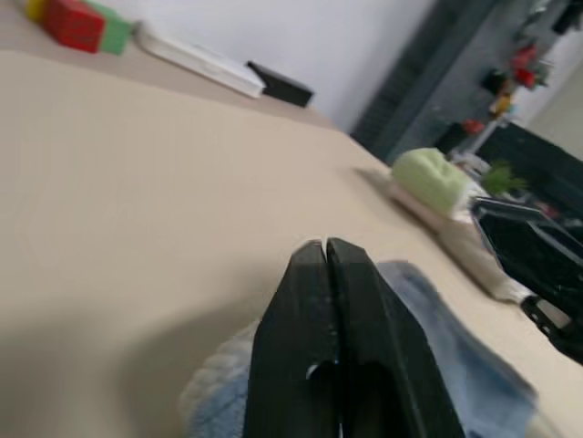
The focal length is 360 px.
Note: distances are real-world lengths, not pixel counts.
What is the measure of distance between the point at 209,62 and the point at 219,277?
0.45m

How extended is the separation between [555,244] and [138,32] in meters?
0.58

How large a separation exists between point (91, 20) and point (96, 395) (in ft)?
1.32

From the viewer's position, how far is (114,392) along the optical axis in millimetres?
123

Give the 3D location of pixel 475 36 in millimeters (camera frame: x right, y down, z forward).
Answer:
(501, -500, 960)

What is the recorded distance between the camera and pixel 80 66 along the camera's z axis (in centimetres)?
35.4

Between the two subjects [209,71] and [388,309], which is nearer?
[388,309]

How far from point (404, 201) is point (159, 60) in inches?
16.38

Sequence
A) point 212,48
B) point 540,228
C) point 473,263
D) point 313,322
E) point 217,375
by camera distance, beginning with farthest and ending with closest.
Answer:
point 212,48 → point 473,263 → point 540,228 → point 217,375 → point 313,322

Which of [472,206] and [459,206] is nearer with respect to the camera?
[472,206]

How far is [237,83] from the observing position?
0.59 metres

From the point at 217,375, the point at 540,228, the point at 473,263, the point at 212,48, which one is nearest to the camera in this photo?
the point at 217,375

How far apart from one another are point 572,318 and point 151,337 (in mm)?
185

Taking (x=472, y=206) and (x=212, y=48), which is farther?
(x=212, y=48)

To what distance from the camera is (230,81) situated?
1.920 feet

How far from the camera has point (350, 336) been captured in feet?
0.20

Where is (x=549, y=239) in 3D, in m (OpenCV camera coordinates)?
(0.109, 0.008, 0.149)

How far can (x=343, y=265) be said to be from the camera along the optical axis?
0.254 feet

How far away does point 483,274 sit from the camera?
1.466 ft

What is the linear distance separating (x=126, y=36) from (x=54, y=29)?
0.08 m

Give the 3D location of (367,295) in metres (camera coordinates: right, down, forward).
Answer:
(0.015, 0.014, 0.069)

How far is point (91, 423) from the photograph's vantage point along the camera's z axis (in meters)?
0.11

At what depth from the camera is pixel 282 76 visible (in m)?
0.73
